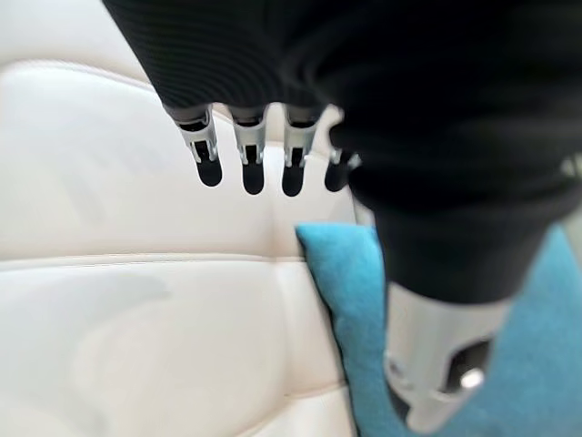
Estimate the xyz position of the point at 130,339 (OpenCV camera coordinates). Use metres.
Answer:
(-0.137, 0.085, 0.234)

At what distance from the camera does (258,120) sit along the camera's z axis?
0.143m

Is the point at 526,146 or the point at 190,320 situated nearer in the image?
the point at 526,146

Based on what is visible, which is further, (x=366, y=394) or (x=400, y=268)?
(x=366, y=394)

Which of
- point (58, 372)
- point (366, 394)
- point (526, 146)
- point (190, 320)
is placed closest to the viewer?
point (526, 146)

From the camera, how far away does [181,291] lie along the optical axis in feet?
0.902

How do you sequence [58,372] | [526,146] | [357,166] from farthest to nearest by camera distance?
[58,372] > [357,166] > [526,146]

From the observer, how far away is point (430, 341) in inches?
2.86

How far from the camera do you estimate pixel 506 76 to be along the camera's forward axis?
0.137 feet

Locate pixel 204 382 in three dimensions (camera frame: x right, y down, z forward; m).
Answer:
(-0.089, 0.141, 0.271)

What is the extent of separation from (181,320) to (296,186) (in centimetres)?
17.3

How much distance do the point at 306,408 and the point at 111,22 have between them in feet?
1.554

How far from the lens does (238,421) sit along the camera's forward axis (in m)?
0.290

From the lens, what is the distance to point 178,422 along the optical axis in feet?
0.805

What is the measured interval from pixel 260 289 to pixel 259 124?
0.244 m

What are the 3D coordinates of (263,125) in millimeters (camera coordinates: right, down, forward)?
(-18, -58, 149)

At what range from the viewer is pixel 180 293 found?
0.274 meters

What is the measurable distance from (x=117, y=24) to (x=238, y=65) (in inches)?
1.10

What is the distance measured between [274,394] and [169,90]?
33.9 cm

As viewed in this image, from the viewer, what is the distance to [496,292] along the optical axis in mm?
59

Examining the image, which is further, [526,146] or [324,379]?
[324,379]

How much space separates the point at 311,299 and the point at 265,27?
0.384 metres

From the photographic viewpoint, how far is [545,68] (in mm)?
41
